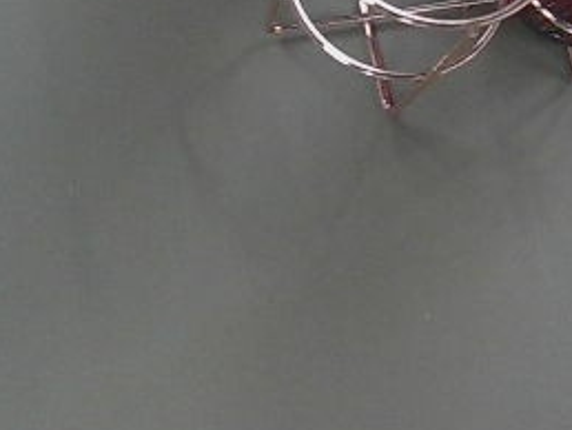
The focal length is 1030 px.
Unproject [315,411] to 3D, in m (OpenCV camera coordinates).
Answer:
(0.011, 0.072, 0.392)

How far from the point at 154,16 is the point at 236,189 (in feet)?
0.252

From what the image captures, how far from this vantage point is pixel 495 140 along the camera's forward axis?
0.415 meters

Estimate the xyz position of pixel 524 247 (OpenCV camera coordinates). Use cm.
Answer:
(9.5, 1.3, 41.0)

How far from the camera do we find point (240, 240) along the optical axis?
39.8 centimetres

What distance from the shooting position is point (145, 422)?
38.5cm

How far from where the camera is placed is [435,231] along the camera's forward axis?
1.334 ft

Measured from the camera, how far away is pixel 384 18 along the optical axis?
16.13 inches

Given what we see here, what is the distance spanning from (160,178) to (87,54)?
5.7cm

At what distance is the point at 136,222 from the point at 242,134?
5.3cm

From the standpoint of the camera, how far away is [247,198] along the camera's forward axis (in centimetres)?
40.1

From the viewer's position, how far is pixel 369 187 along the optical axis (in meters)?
0.406

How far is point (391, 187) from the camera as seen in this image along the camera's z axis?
0.407 m

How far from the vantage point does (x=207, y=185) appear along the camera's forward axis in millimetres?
400

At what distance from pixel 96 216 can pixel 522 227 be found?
0.166m

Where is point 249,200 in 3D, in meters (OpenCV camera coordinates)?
(-0.014, -0.006, 0.401)

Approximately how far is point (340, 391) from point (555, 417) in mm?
84

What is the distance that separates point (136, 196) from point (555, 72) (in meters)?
0.178
